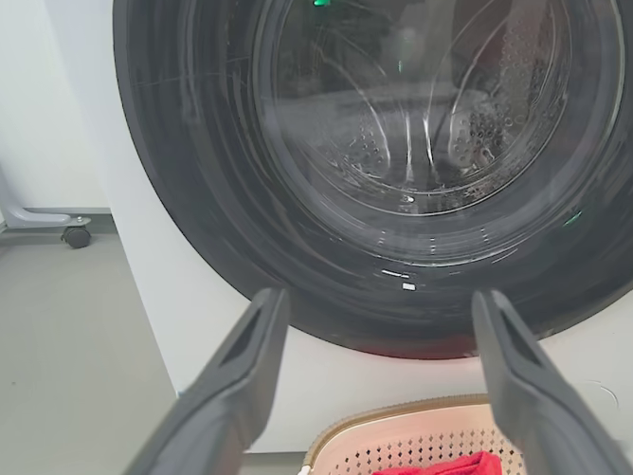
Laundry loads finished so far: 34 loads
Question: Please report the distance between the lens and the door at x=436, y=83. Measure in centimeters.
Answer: It's about 40.7 centimeters away.

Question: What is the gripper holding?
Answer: The gripper is not holding anything; its fingers are open and empty.

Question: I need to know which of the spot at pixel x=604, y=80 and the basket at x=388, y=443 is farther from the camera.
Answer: Farther: the basket at x=388, y=443

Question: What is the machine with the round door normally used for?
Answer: It is normally used for washing clothes.

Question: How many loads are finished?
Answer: 34 loads

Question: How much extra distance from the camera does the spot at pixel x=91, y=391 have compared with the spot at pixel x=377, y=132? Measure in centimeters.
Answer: 35.3 centimeters more distance.

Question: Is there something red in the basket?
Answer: Yes, there is something red in the basket.

